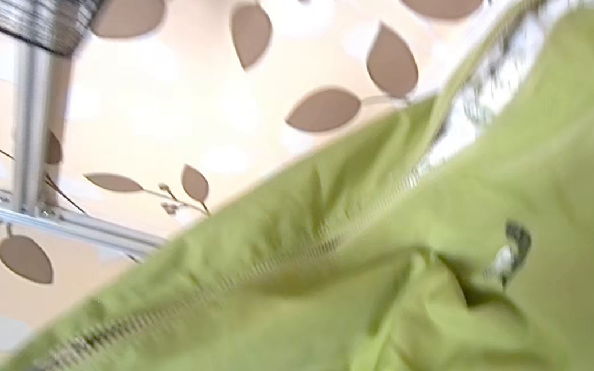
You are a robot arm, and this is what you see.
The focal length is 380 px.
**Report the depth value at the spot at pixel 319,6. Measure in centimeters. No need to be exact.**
About 49 cm

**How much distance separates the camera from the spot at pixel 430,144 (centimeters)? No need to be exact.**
About 29 cm

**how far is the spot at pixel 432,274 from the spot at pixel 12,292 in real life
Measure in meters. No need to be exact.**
About 0.71 m

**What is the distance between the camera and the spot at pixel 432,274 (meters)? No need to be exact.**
About 0.24 m

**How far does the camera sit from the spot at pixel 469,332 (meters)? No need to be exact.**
About 0.21 m

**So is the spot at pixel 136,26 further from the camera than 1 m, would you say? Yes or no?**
No

